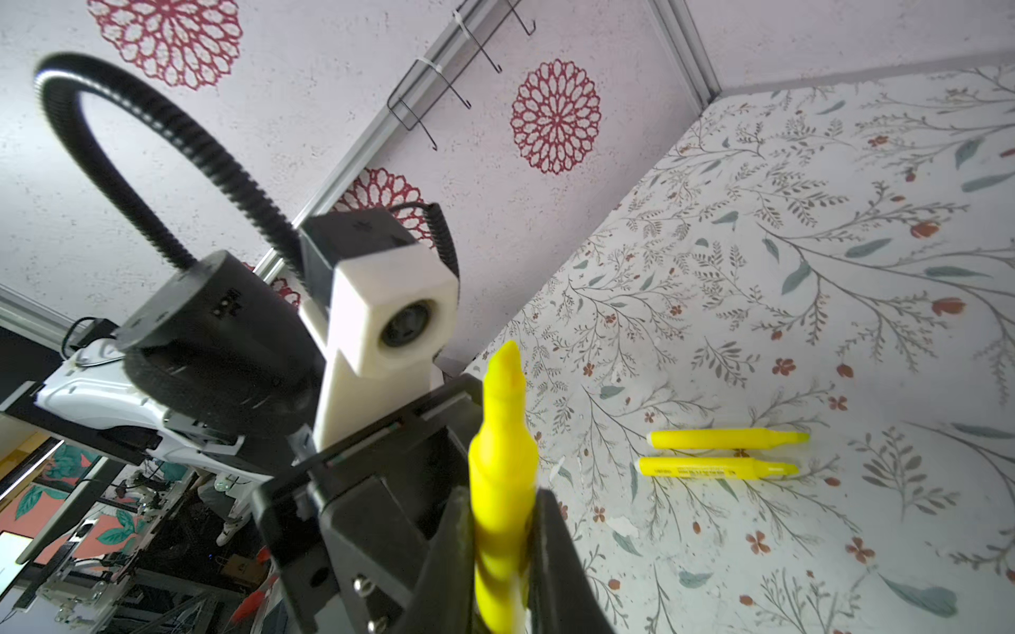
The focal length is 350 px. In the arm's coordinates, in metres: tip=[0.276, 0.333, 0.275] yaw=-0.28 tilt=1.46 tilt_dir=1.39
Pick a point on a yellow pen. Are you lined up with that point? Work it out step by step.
Yellow pen: at (502, 450)
Spot straight below the gripper: below the image
Offset right in the image ≈ 0.020 m
Offset up in the image ≈ -0.003 m
Image right, in the arm's axes = (cos(yaw), sin(yaw)) = (cos(-0.28), sin(-0.28)) = (0.961, -0.276)
Image up, in the arm's axes = (-sin(yaw), cos(yaw)) = (0.276, 0.961)
Move = offset right · image right + offset up · image up = 0.020 · (0.961, -0.276) + (-0.003) · (0.276, 0.961) = (0.018, -0.008) m
New position = tip + move = (0.276, 0.333) + (0.018, -0.008) = (0.294, 0.325) m
Length of the move = √(0.018² + (-0.008)²) = 0.01970 m
Lined up (within 0.02 m)? 0.01970 < 0.02, so yes
